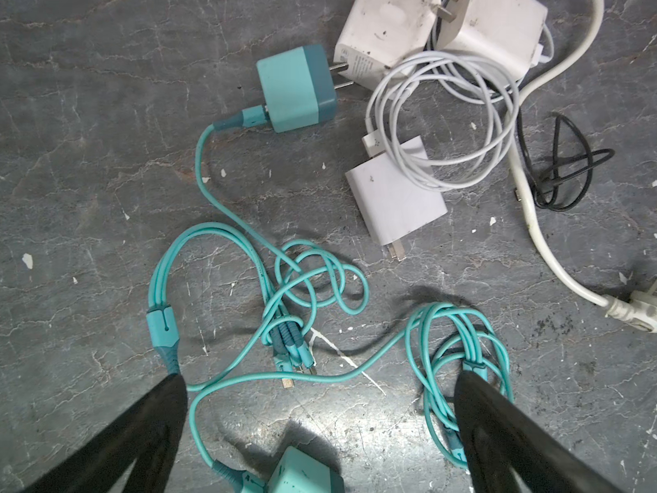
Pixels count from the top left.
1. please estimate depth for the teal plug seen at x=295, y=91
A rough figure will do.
18 centimeters.
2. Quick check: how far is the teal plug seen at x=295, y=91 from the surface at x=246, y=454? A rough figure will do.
23 centimeters.
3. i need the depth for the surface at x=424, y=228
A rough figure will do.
21 centimeters.
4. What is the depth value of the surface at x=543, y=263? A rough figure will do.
21 centimeters.
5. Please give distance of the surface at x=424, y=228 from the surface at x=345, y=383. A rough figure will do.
12 centimeters.
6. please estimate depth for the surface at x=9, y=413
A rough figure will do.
19 centimeters.
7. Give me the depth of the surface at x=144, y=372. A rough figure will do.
19 centimeters.
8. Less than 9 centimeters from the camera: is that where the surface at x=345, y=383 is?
No.
